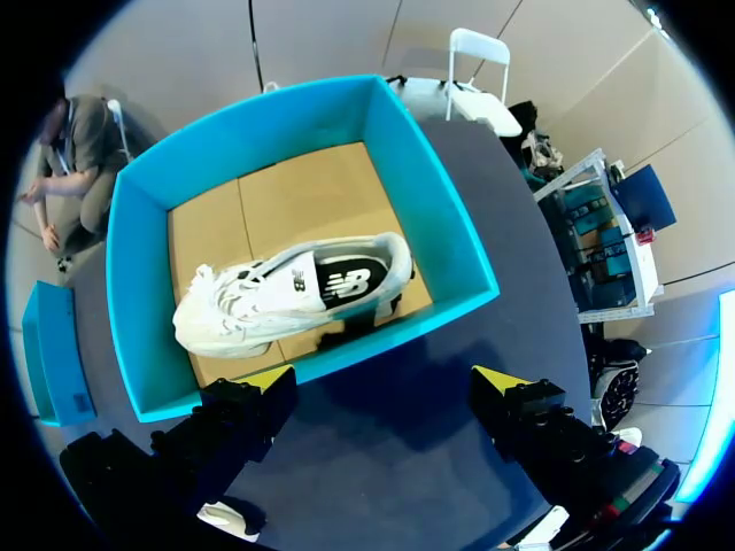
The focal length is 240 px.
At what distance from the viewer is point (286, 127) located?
0.845 ft

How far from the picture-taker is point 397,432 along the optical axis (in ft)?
0.948

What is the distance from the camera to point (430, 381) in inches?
12.22

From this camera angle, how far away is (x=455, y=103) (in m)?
0.941

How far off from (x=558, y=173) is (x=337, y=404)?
6.096 ft

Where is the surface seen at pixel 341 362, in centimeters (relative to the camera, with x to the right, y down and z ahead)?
(-2.9, 5.6, 16.0)

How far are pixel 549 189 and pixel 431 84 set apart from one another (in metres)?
1.398

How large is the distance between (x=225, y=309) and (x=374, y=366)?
194 mm

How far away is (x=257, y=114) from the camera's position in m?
0.211

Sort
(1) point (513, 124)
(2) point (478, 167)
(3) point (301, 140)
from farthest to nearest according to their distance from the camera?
(1) point (513, 124)
(2) point (478, 167)
(3) point (301, 140)

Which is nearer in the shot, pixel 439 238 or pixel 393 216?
pixel 439 238

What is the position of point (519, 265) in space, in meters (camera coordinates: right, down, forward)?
(0.237, -0.029, 0.375)

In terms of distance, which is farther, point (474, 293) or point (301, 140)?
point (301, 140)

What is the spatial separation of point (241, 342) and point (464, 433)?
0.330 m

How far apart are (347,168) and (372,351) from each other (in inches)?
11.21

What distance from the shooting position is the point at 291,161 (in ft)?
1.054

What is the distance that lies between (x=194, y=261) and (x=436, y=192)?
1.089ft

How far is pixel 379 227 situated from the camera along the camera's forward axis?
0.331 meters

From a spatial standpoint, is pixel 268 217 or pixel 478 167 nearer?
pixel 268 217

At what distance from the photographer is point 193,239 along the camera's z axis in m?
0.272

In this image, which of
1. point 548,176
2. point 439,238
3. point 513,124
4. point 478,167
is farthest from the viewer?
point 548,176

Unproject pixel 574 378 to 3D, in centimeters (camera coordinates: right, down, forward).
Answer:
(40.5, 20.4, 36.4)

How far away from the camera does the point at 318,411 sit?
0.904 feet
